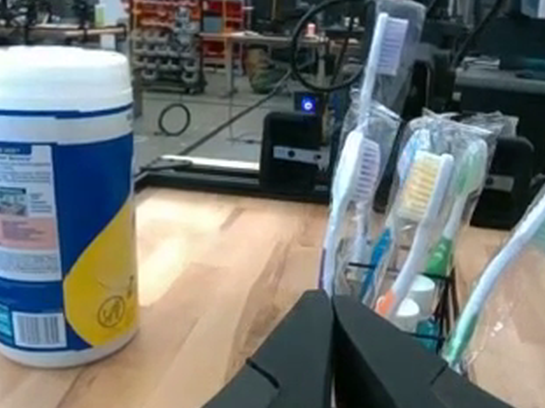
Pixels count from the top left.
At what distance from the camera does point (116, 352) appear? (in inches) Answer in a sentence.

From where the picture was taken, point (116, 352) is about 16 in away.

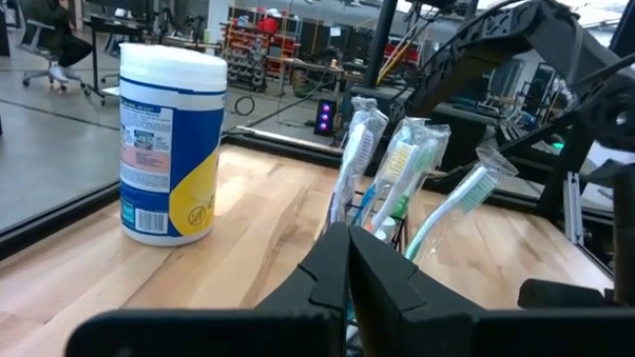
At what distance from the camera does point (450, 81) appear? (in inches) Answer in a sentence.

From where the picture was taken, point (450, 81) is about 23 in away.

